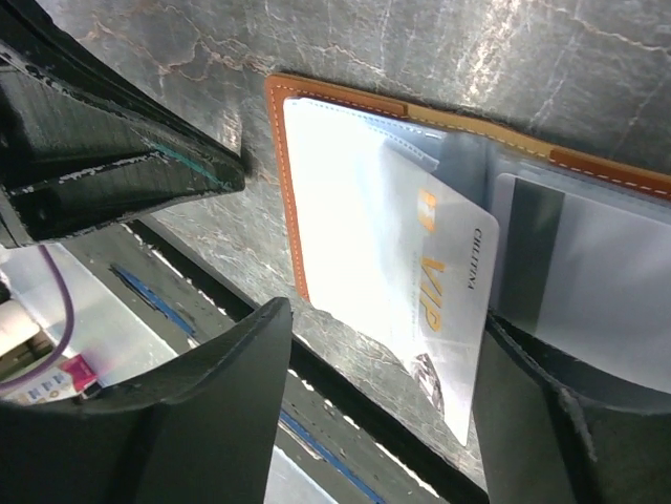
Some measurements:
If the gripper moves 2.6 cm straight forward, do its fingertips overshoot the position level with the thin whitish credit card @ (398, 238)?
Yes

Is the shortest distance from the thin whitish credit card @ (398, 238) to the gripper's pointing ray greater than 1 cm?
Yes

